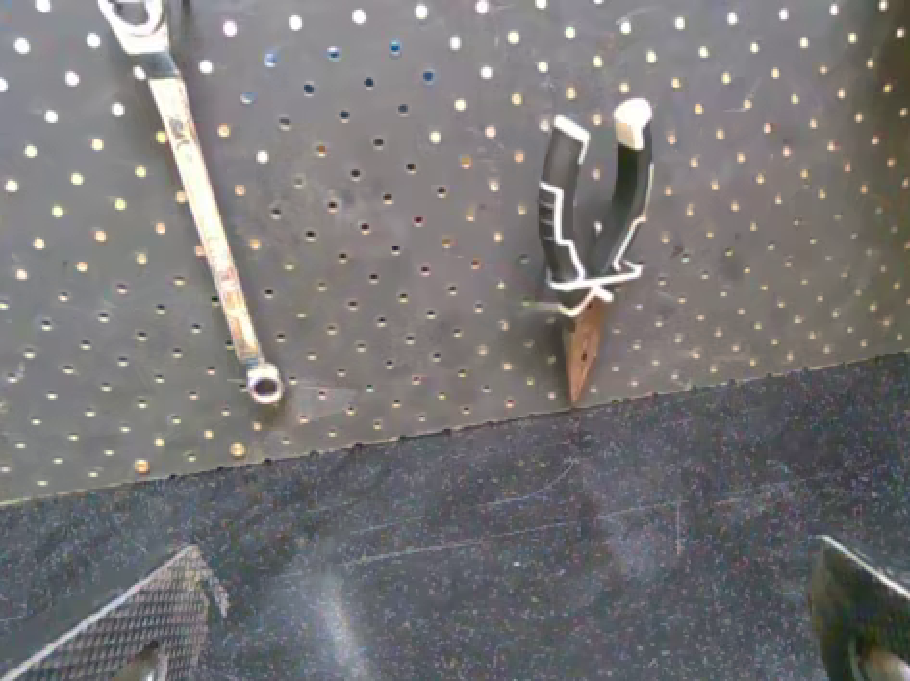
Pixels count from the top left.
lens-to-pegboard at x=387, y=229 distance ... 0.317 metres.
TCP lateral offset to the pegboard at x=387, y=229 ... 0.068 metres to the left.
